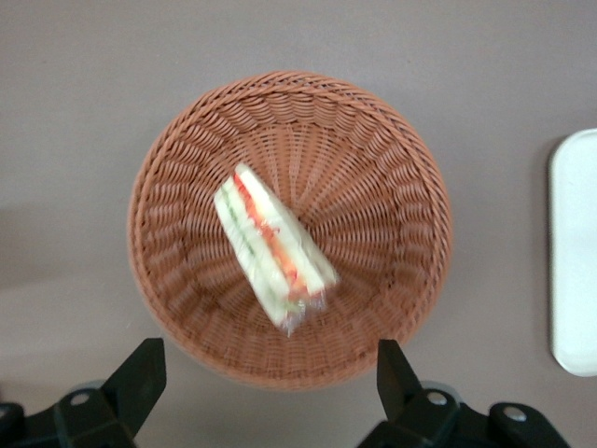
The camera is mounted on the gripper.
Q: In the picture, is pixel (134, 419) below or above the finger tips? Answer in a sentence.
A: Pixel (134, 419) appears below the finger tips in the picture.
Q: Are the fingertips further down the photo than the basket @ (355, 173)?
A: Yes.
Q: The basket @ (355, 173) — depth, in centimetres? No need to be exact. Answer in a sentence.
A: The camera sees the basket at a depth of 35 centimetres.
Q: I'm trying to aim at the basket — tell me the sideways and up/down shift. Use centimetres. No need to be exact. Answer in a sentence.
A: To face the basket head-on, the hand should translate 7 centimetres to the right and 7 centimetres up.
